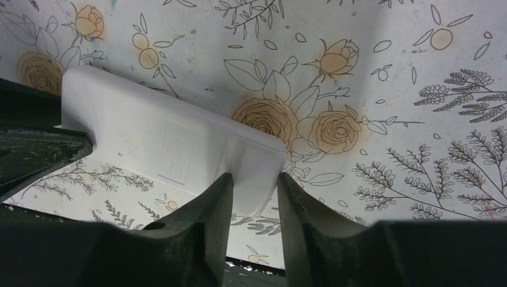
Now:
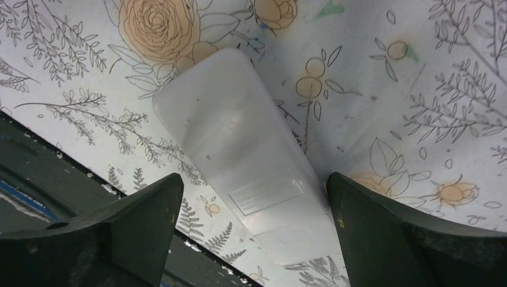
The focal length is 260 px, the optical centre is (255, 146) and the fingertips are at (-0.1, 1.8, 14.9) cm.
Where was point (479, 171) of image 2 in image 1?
[333, 24]
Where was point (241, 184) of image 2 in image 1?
[156, 159]
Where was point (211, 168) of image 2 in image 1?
[128, 161]
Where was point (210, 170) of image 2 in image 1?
[129, 163]
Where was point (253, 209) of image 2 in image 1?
[184, 173]
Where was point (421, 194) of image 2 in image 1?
[308, 82]
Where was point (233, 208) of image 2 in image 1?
[171, 185]
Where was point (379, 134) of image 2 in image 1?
[223, 56]
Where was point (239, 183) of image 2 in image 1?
[154, 159]
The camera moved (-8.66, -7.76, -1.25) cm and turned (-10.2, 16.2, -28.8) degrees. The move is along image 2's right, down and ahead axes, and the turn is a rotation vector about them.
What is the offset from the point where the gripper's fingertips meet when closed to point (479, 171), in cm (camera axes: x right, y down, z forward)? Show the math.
In image 1: (333, 24)
Lens distortion: small
With the camera's turn undone = (333, 24) rotated by (10.2, -16.2, 28.8) degrees = (324, 13)
Parallax in y = 13 - 171 = -158 px
Pixels from centre = 13 - 146 = -133 px
Depth = (focal length * move down - pixels from centre * move ahead) / parallax = (260 * (-7.76) - (-133) * (-1.25)) / (-158) = (-2017.6 - 166.25) / (-158) = -2183.85 / (-158) = 13.8 cm
Right of the camera ≈ 12.1 cm
Down from the camera ≈ 1.4 cm
Offset = (right, down, depth) - fingertips = (12.1, 1.4, 13.8) - (-0.1, 1.8, 14.9) = (12.2, -0.4, -1.1) cm
Would closing now pinch that exact spot? no
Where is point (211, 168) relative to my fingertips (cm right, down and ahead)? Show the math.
In image 1: (128, 161)
Lens distortion: small
With the camera's turn undone = (128, 161) rotated by (10.2, -16.2, 28.8) degrees = (40, 14)
Parallax in x = 40 - 211 = -171 px
Pixels from centre = 40 - 255 = -215 px
Depth = (focal length * move right - pixels from centre * move ahead) / parallax = (260 * (-8.66) - (-215) * (-1.25)) / (-171) = (-2251.6 - 268.75) / (-171) = -2520.35 / (-171) = 14.7 cm
Right of the camera = (x - centre x) * depth / focal length = (211 - 255) * 14.7 / 260 = -2.5 cm
Down from the camera = (y - centre y) * depth / focal length = (168 - 146) * 14.7 / 260 = 1.2 cm
Offset = (right, down, depth) - fingertips = (-2.5, 1.2, 14.7) - (-0.1, 1.8, 14.9) = (-2.4, -0.6, -0.2) cm
Would closing now pinch that exact spot? maybe
